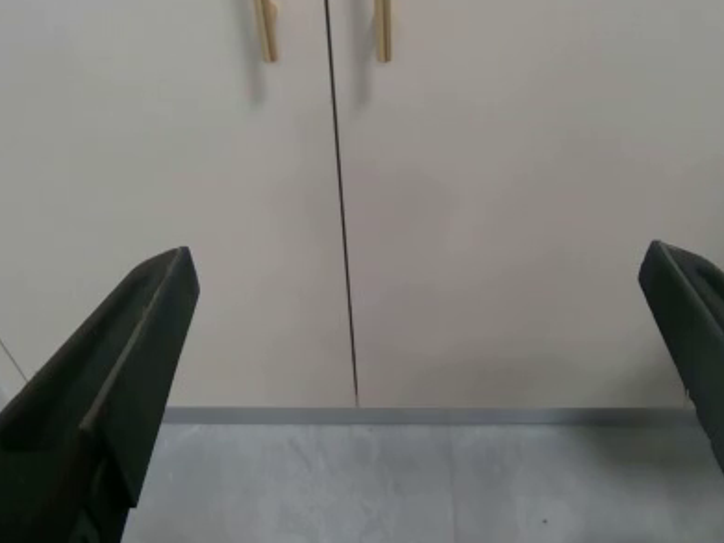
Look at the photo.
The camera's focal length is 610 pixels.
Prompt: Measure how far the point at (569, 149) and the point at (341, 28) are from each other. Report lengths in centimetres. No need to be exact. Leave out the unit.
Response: 21

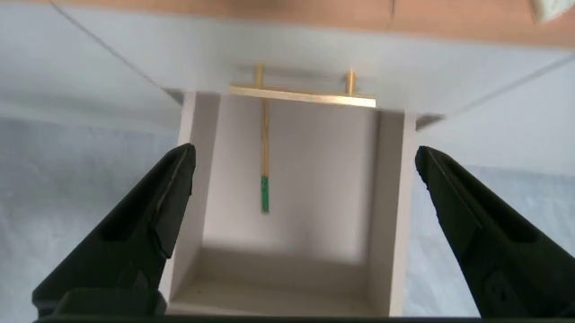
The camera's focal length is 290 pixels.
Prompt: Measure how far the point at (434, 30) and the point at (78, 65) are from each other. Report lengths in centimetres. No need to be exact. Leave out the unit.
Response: 36

